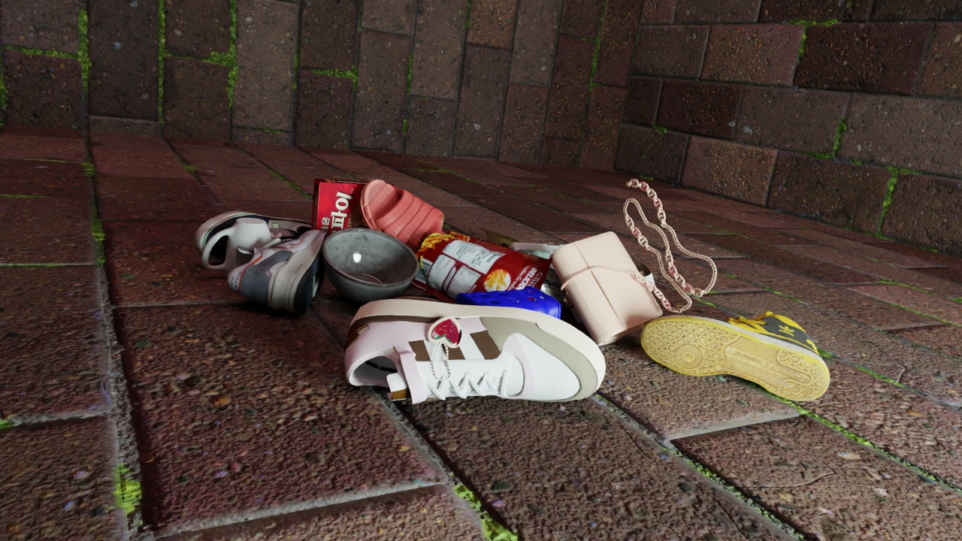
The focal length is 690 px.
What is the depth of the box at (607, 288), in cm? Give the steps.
Opposite edges: (563, 288), (657, 288)
Physical size parallel to the image plane ≈ 16.0 cm
Apparent size = 657 - 563 = 94 px
Distance = focal length × physical size / apparent size = 690 × 16.0 / 94 = 117.4 cm
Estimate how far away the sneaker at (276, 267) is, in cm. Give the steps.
Opposite edges: (228, 275), (321, 274)
Physical size parallel to the image plane ≈ 13.9 cm
Apparent size = √((321 - 228)² + (275 - 274)²) = 93 px
Distance = focal length × physical size / apparent size = 690 × 13.9 / 93 = 103.1 cm
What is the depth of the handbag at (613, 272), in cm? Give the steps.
Opposite edges: (599, 345), (707, 255)
Physical size parallel to the image plane ≈ 20.0 cm
Apparent size = √((707 - 599)² + (345 - 255)²) = 141 px
Distance = focal length × physical size / apparent size = 690 × 20.0 / 141 = 97.9 cm
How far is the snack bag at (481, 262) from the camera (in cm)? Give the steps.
Opposite edges: (415, 252), (541, 287)
Physical size parallel to the image plane ≈ 19.5 cm
Apparent size = √((541 - 415)² + (287 - 252)²) = 131 px
Distance = focal length × physical size / apparent size = 690 × 19.5 / 131 = 102.7 cm
